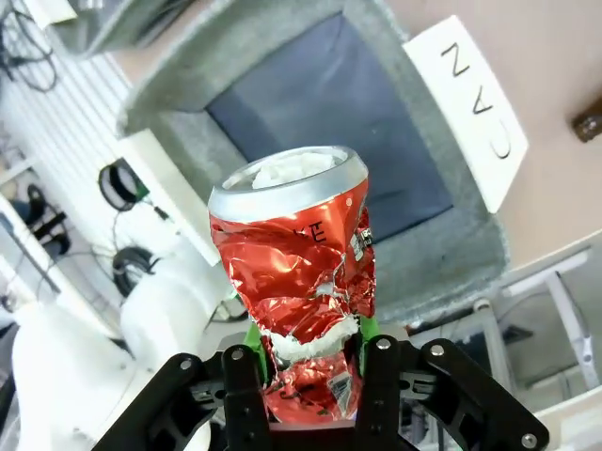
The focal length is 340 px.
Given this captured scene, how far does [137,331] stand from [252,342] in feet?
1.031

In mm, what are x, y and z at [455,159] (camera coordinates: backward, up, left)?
(-277, 64, -136)

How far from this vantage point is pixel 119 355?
313mm

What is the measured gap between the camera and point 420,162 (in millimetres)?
304

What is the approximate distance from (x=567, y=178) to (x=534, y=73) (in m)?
0.117

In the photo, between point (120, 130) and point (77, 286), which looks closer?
point (120, 130)

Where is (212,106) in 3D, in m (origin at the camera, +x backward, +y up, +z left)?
(-0.317, 0.124, 0.087)

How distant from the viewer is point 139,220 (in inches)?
24.77

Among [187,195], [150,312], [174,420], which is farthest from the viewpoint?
[150,312]

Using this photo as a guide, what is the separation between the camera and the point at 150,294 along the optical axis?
15.34 inches

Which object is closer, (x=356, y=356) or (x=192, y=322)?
(x=356, y=356)

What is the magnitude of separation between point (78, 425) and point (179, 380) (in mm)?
268

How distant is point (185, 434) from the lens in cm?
10.0

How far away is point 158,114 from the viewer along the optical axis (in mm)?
290

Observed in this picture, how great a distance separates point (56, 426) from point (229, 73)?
37.7 centimetres

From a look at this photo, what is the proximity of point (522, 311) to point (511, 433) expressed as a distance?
60.97 inches

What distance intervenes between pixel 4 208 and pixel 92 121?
0.329m

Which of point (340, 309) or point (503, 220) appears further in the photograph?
point (503, 220)

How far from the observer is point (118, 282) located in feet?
2.371

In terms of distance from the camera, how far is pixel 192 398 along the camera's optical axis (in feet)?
0.336

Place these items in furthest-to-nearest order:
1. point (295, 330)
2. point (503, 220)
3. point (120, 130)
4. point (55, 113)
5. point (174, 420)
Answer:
point (55, 113) > point (503, 220) > point (120, 130) > point (295, 330) > point (174, 420)

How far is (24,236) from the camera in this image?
605mm

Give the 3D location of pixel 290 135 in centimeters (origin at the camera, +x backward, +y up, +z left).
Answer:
(-32.2, 9.3, 1.0)
